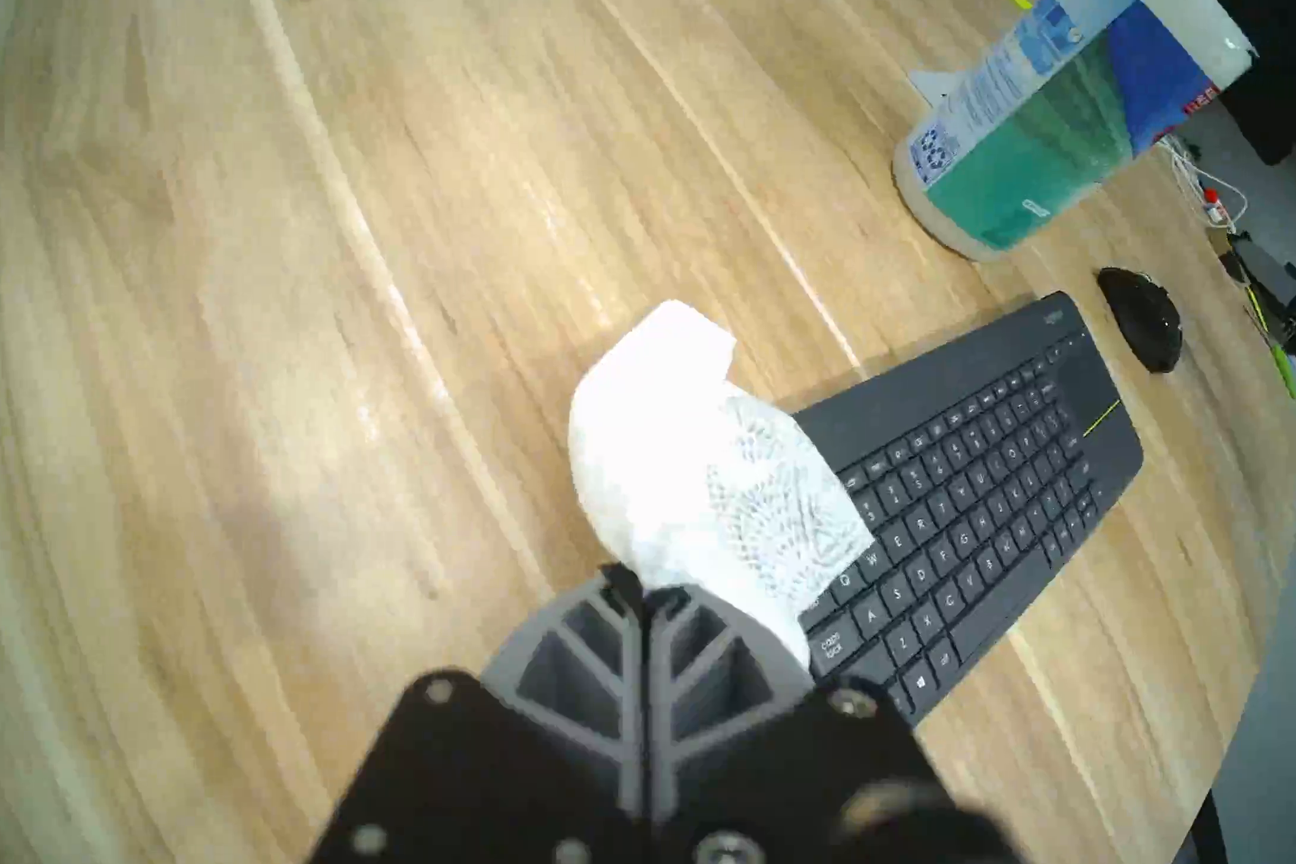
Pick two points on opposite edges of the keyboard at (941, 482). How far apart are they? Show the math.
Physical size ~ 13.7 cm
Edges: (889, 370), (1009, 627)
Size in pixels = sqrt((1009 - 889)**2 + (627 - 370)**2) = 284 px
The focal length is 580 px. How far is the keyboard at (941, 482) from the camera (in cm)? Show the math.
Depth = focal length * physical size / size in pixels = 580 * 13.7 / 284 = 28.0 cm
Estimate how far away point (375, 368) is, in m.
0.206
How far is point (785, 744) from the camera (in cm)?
6.4
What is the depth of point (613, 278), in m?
0.261
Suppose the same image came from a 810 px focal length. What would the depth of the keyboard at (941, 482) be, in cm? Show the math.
Depth = focal length * physical size / size in pixels = 810 * 13.7 / 284 = 39.1 cm
